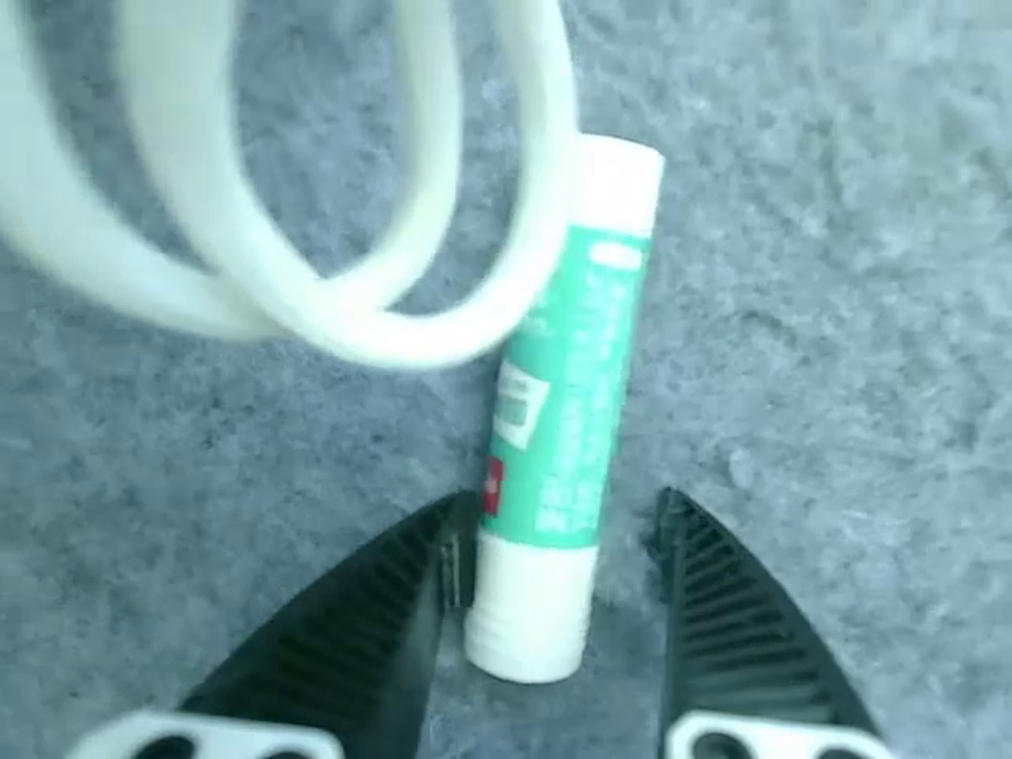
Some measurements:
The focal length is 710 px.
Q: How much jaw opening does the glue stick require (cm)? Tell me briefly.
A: Around 2.0 cm, I'd say.
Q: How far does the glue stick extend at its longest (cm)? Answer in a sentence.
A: It measures roughly 8.4 cm.
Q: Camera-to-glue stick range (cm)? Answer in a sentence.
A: It's 10.9 cm away.
